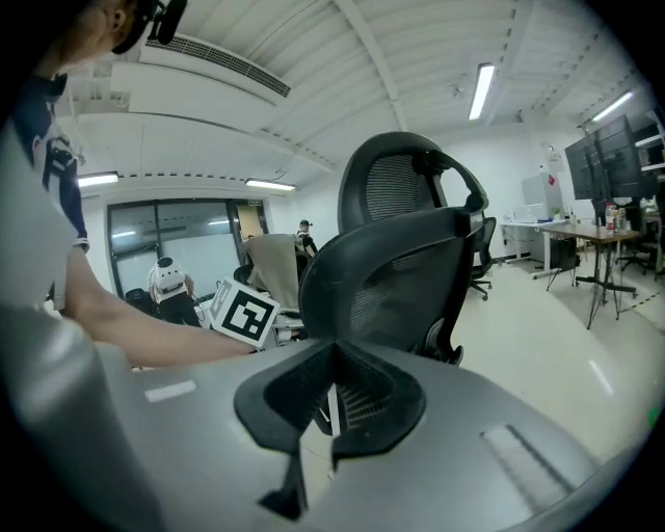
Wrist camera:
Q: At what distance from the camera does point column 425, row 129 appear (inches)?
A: 89.7 in
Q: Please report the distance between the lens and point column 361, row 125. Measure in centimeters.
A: 215.4 cm
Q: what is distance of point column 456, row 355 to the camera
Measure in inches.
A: 10.9 in
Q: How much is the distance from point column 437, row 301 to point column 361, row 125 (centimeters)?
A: 300.7 cm
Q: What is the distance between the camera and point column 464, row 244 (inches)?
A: 13.6 in
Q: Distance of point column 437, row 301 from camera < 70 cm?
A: yes
